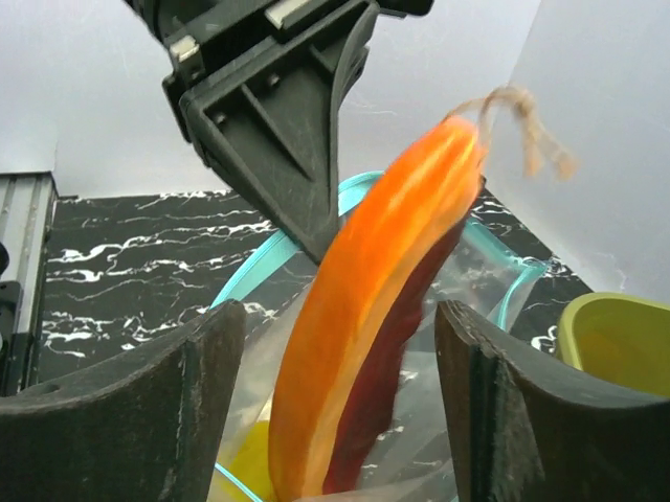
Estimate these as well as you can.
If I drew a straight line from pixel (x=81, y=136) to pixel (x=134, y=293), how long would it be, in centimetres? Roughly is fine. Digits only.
26
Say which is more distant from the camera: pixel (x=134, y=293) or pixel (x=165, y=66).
pixel (x=165, y=66)
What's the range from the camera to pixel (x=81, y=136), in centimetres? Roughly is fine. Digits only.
63
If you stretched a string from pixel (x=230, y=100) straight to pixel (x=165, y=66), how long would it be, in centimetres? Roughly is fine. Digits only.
49
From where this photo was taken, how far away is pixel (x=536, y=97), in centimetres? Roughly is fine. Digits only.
75
